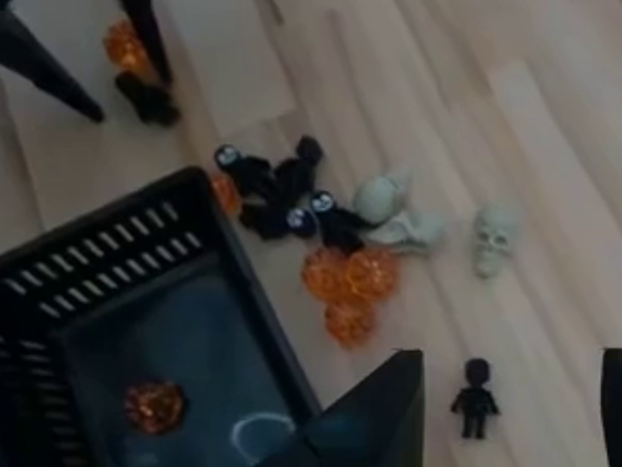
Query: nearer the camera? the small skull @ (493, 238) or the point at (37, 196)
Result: small skull @ (493, 238)
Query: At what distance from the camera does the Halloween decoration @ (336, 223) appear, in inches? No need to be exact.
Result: 13
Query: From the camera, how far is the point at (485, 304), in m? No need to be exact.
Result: 0.31
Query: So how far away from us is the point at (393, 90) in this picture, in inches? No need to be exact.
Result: 14
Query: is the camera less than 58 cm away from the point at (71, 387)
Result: yes
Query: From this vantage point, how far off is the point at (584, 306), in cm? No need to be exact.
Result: 31
